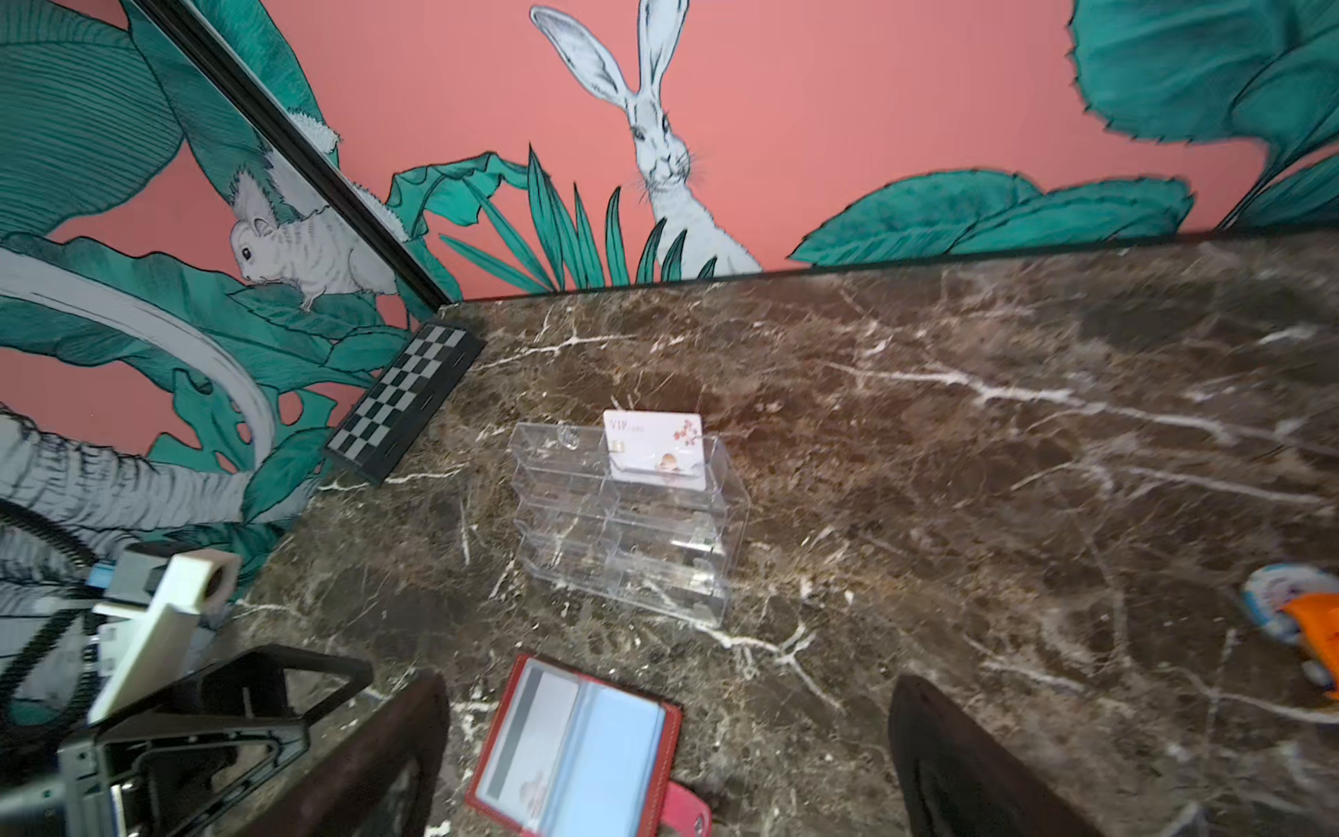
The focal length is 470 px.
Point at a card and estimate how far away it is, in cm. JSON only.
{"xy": [653, 443], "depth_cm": 36.2}
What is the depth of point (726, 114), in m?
0.464
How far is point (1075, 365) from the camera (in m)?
0.363
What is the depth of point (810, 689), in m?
0.318
